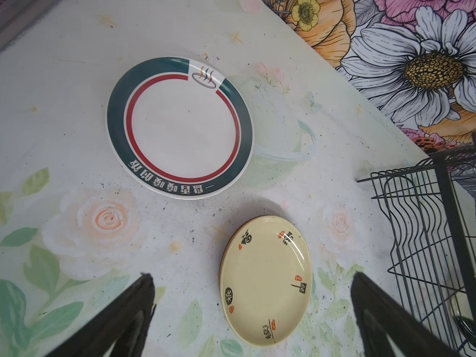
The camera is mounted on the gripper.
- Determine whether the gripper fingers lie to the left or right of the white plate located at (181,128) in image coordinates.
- right
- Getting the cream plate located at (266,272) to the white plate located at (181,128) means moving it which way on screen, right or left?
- left
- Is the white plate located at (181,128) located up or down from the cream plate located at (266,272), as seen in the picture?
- up
